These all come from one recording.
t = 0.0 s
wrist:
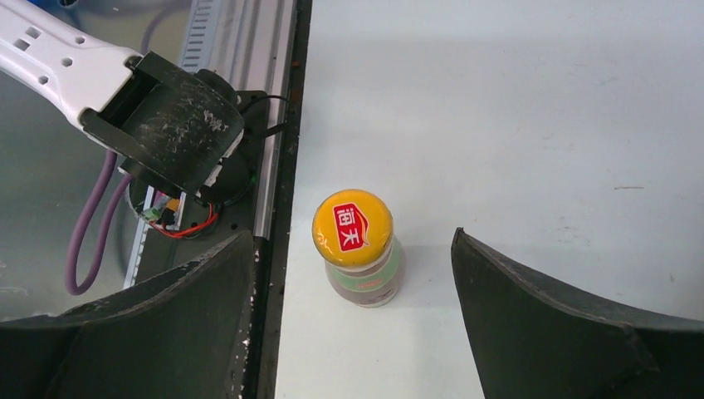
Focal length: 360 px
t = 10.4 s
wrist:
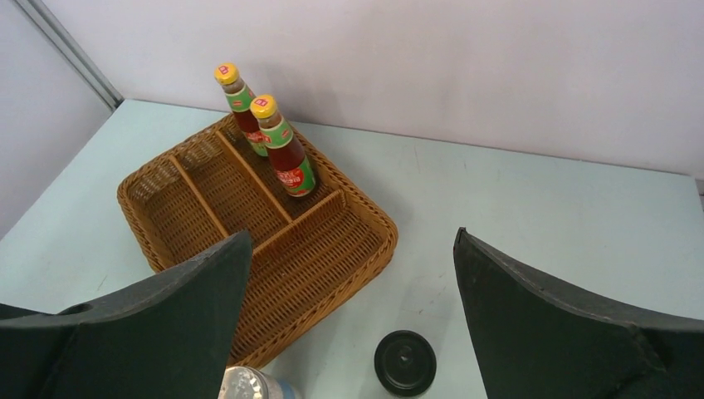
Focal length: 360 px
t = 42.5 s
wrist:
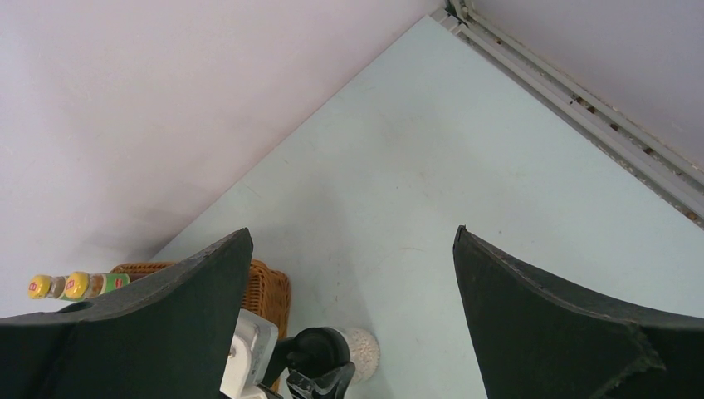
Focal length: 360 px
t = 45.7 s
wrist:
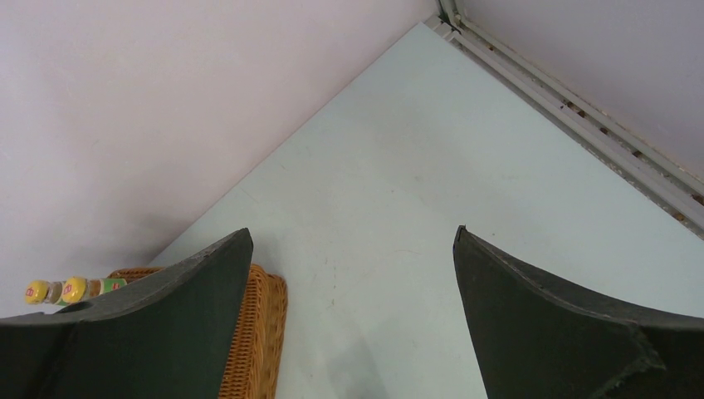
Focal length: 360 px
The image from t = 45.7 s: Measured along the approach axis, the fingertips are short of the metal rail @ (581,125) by 0.27 metres.
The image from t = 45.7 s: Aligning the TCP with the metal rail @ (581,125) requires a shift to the right.
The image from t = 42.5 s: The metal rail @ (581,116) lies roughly 0.42 metres from the fingertips.
